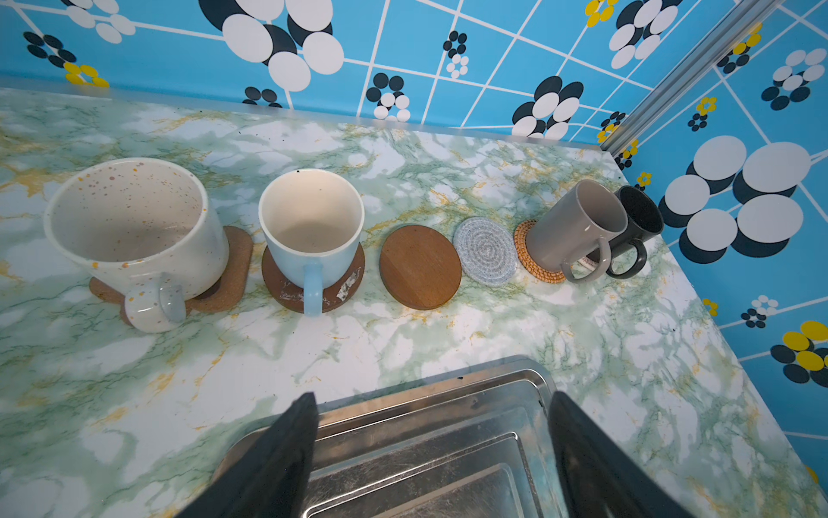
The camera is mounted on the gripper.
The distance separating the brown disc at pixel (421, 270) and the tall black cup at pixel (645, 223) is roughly 357 millimeters.
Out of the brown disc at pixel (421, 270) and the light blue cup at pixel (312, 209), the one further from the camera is the brown disc.
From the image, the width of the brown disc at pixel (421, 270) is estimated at 108 millimeters.
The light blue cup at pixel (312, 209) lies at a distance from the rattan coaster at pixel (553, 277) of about 352 millimeters.
